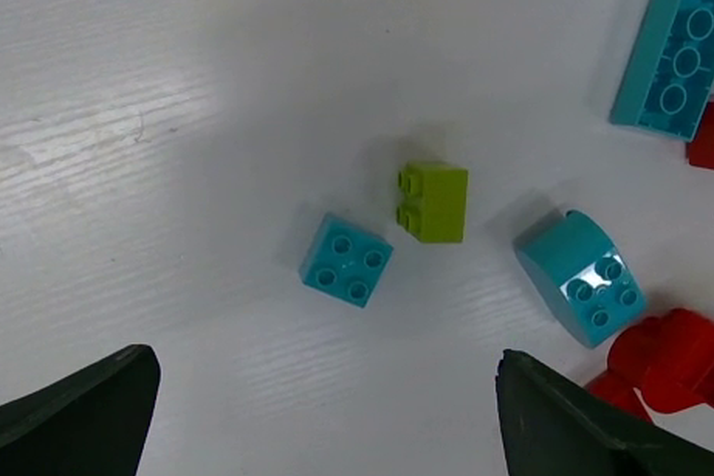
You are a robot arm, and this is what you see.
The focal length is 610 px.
Operator: Turn the picture a quarter turn clockwise: would the lime brick at column 432, row 186 be below or above the small blue brick at column 691, row 17?
Robot: Above
Operator: Viewed upside down, would the lime brick at column 432, row 186 look higher in the photo than the small blue brick at column 691, row 17?
Robot: Yes
Operator: Sliding the lime brick at column 432, row 186 straight sideways in the image until it meets the small blue brick at column 691, row 17, which direction would it travel: left or right?
Robot: Right
